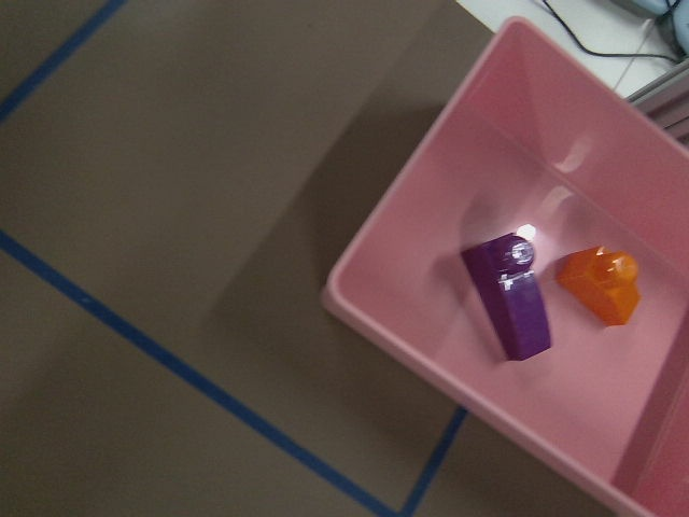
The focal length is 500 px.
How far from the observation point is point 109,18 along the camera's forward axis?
1.250ft

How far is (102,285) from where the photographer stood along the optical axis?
34.9cm

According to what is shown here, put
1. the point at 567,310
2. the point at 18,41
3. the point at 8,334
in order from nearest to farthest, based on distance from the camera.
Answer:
the point at 8,334 → the point at 18,41 → the point at 567,310

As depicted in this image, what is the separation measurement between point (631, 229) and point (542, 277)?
4.06 inches

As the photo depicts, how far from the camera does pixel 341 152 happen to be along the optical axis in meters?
0.41

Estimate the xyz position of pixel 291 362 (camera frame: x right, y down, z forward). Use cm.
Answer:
(-4.0, 7.4, 36.9)

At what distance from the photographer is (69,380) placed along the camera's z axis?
335 millimetres

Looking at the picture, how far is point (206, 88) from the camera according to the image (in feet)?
1.28

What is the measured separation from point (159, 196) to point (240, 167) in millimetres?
63

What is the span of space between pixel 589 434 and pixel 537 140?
9.78 inches

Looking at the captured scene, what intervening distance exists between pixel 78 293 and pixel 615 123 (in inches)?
15.89

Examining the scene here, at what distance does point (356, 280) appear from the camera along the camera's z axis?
1.272 ft

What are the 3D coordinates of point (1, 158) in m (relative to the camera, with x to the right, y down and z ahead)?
(-0.240, -0.072, 0.348)

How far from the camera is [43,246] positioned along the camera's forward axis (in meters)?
0.34

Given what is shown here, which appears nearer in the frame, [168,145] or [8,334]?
[8,334]

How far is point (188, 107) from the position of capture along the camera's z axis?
0.38 metres

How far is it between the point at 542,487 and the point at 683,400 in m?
0.15

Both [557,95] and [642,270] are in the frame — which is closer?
[557,95]

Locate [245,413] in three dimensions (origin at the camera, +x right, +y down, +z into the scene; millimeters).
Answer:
(-70, 108, 356)

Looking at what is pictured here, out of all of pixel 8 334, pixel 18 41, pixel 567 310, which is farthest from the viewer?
pixel 567 310

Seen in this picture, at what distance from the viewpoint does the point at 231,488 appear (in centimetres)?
34.6

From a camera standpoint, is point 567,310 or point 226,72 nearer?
point 226,72

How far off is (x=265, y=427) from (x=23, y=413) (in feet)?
0.52
